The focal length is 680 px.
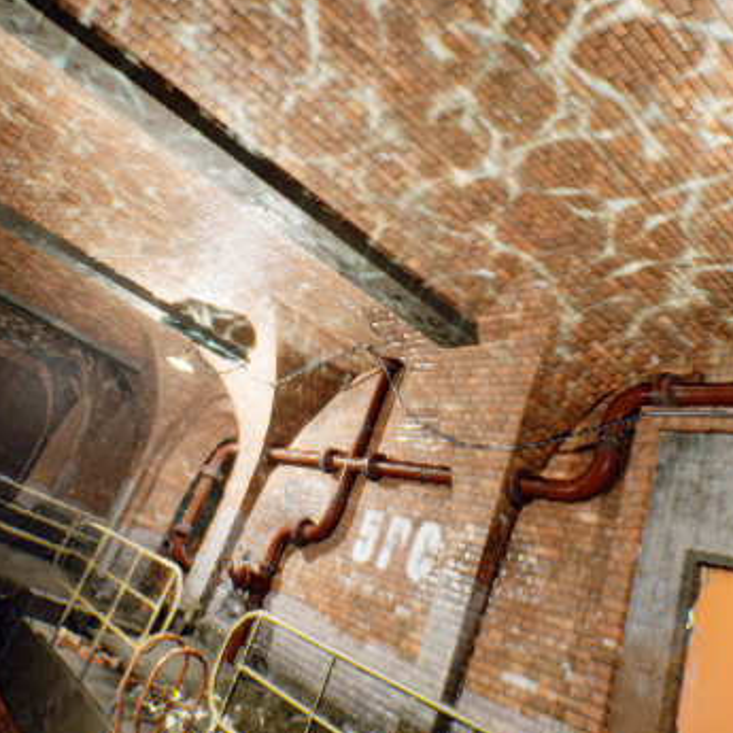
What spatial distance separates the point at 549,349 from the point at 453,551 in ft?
7.50

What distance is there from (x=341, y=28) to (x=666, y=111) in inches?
83.1

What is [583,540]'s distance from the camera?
252 inches

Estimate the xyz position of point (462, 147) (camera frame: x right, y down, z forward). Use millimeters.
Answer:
(712, -1649, 4904)

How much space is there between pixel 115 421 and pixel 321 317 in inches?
444

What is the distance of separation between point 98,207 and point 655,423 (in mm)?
6837

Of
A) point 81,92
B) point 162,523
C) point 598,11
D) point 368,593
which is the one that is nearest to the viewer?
point 598,11

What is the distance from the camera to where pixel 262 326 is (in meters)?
10.0

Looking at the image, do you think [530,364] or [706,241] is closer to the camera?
[706,241]

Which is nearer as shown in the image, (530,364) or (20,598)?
(530,364)

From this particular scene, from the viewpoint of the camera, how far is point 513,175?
16.5 feet

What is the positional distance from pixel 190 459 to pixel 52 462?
8.81 m

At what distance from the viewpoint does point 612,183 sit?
4.75 metres

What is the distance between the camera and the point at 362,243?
612 centimetres

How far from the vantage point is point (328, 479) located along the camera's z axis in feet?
32.2

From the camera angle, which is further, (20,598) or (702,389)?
(20,598)

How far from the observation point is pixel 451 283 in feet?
21.1

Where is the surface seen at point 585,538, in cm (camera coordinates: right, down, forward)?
(194, 148, 638)

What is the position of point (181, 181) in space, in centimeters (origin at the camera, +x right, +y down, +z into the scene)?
(-196, -198, 695)

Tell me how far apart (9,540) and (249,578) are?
944 centimetres

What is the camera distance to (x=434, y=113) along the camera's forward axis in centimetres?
467

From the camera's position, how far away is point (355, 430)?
389 inches

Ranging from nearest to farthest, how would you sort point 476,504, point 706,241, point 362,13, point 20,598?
point 362,13, point 706,241, point 476,504, point 20,598
